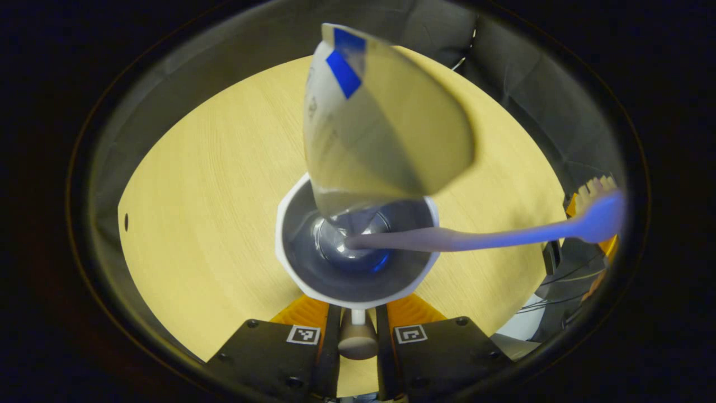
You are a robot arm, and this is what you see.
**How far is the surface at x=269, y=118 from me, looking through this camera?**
299 millimeters

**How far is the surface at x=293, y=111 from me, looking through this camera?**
303 millimeters

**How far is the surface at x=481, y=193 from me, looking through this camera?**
272 millimeters

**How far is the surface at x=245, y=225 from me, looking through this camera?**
244 millimeters

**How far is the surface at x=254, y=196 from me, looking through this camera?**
257 millimeters

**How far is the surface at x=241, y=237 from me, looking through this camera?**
239 millimeters

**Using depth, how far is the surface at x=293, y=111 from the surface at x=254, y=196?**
212 millimeters

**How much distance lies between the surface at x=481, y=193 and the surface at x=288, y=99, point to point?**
453 millimeters

